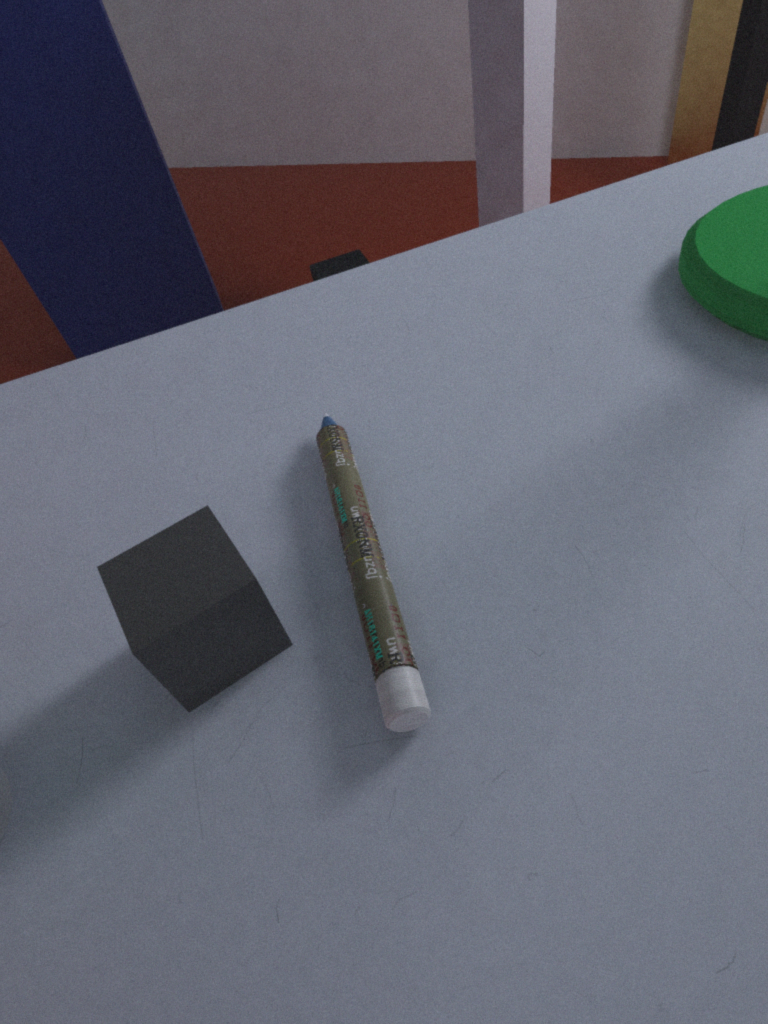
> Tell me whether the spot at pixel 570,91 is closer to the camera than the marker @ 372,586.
no
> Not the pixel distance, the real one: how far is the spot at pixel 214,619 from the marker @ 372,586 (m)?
The distance is about 0.048 metres.
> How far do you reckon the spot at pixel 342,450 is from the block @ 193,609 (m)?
~0.093 metres
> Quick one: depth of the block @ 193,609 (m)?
About 0.164 metres.
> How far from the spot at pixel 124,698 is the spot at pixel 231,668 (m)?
Around 0.038 metres, point to point.
